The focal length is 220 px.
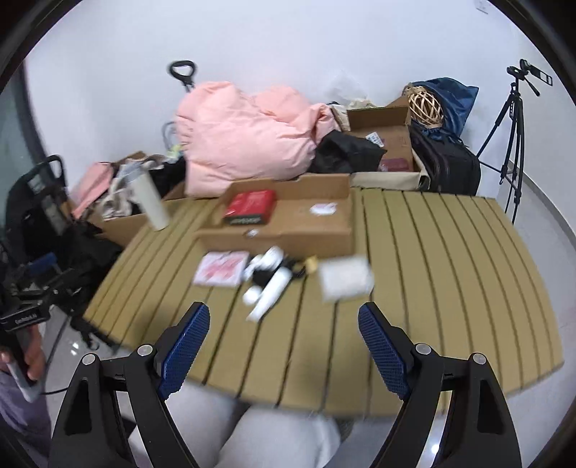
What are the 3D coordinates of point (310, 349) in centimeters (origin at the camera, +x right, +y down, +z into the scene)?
(3.8, 15.2, 28.8)

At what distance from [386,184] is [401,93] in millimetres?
536

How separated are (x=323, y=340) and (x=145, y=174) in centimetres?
56.4

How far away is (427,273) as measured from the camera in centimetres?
33.2

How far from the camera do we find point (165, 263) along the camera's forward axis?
1.555 ft

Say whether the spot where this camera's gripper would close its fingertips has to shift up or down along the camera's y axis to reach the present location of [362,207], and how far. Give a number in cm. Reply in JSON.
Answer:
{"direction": "up", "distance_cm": 11.8}

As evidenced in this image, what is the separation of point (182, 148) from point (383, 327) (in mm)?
850

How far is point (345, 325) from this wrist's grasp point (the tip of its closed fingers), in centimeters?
21.5

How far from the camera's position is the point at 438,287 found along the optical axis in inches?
12.06

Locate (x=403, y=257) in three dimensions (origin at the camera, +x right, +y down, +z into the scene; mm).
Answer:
(221, 28, 369)

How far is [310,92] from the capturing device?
30.23 inches

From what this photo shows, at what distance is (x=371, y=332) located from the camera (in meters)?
0.09

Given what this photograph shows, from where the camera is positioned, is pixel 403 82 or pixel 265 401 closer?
pixel 265 401

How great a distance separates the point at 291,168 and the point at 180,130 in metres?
0.45

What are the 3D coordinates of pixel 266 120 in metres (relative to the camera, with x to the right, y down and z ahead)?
(-0.050, -0.357, 0.580)

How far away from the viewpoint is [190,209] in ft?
2.06

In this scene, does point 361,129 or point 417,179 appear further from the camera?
point 361,129

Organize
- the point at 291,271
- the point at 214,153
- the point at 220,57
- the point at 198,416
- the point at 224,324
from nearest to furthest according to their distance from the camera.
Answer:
the point at 198,416
the point at 224,324
the point at 291,271
the point at 214,153
the point at 220,57

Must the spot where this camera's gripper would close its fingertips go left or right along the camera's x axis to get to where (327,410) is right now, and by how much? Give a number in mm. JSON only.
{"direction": "right", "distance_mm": 54}

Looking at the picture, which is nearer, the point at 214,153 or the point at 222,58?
the point at 214,153

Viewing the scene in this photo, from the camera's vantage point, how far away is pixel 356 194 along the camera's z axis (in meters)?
0.53

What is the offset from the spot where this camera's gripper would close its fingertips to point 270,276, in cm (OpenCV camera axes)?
(-2.5, 2.2, 24.3)

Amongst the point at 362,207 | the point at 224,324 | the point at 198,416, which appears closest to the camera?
the point at 198,416

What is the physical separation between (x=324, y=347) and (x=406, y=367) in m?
0.25

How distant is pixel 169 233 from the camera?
561 millimetres

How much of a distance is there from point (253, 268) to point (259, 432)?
0.28 metres

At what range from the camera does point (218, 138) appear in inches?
20.81
